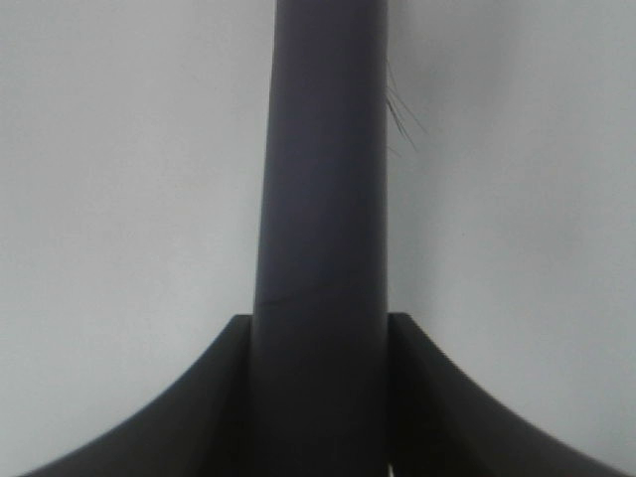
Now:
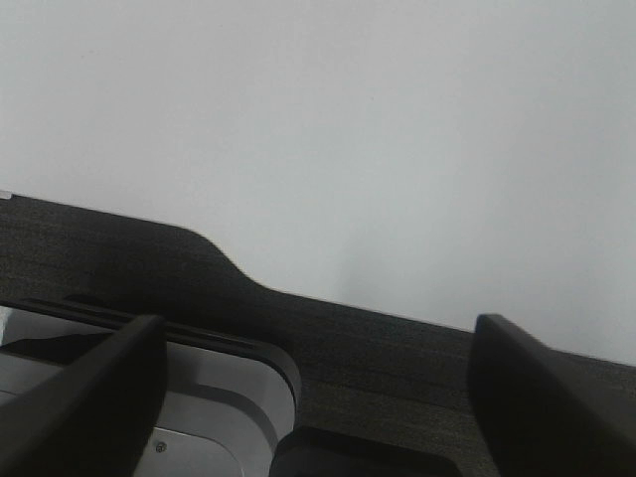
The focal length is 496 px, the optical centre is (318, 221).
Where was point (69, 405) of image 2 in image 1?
on the gripper
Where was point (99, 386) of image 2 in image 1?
on the gripper
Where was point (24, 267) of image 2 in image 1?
out of view
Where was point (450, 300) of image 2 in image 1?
out of view
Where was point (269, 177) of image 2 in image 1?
out of view
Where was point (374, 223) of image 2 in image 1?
out of view
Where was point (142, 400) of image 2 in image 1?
on the gripper
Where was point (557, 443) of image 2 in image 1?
on the gripper
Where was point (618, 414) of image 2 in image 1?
on the gripper
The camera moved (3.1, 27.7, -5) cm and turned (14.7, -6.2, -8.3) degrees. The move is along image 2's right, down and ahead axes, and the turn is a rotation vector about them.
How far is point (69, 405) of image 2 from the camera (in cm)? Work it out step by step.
Same point in image 1: it moves with the camera, so can't triangulate
Depth by eye ≈ 7.8 cm
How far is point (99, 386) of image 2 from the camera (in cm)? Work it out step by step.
Same point in image 1: it moves with the camera, so can't triangulate
Depth by eye ≈ 8.6 cm
